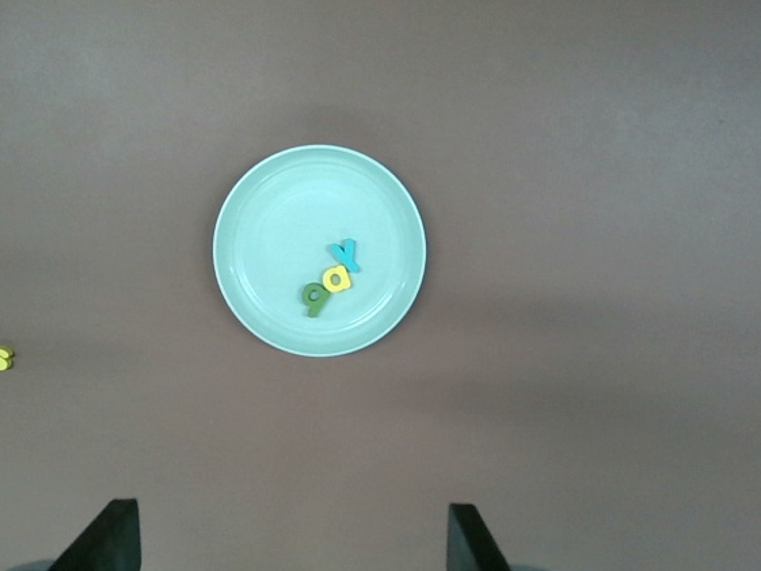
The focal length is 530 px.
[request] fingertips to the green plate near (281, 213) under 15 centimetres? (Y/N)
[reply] N.
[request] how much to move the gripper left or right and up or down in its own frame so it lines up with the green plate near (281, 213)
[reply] Left 3.5 centimetres; up 12.5 centimetres.
